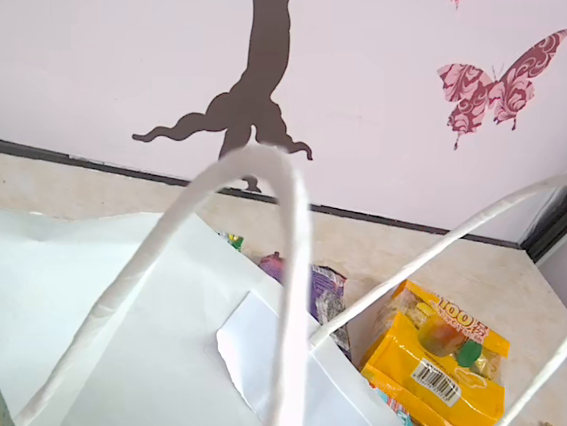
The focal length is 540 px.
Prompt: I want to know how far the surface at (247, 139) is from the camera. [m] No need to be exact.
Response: That's 0.72 metres.

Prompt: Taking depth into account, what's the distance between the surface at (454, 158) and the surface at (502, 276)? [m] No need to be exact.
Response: I'd say 0.19 metres.

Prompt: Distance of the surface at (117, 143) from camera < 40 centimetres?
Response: no

